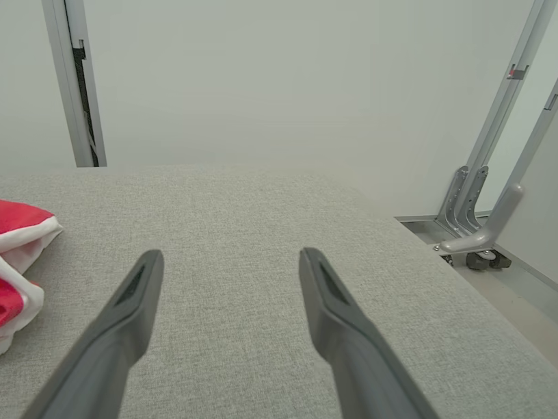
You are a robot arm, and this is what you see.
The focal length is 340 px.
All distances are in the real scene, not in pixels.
Euclidean the spot at (178, 88)–the spot at (241, 92) ... 0.118 metres.
the spot at (383, 50) camera distance ... 0.704 metres.
the spot at (331, 227) range from camera ... 0.354 metres.
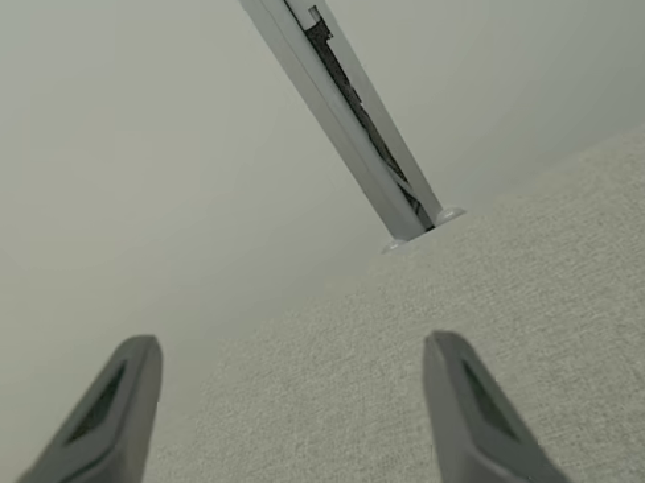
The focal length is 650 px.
Euclidean the spot at (86, 228)–the spot at (74, 71) ... 0.161 metres.
the spot at (179, 65) camera distance ... 0.572 metres.
the spot at (457, 448) range from camera ... 0.087 metres.
